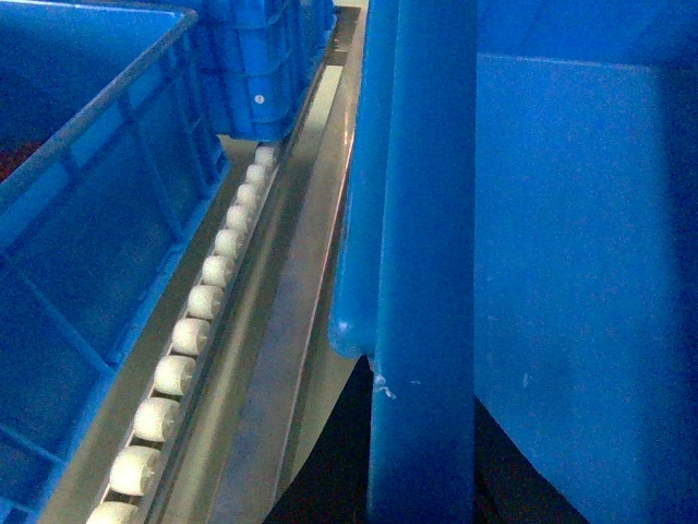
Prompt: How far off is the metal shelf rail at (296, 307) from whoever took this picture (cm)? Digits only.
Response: 33.6

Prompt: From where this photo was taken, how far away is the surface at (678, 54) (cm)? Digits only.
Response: 27.8

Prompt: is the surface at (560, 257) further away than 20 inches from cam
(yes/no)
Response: no

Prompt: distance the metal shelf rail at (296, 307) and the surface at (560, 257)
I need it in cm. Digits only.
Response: 18.8

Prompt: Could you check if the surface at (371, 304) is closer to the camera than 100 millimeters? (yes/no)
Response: yes

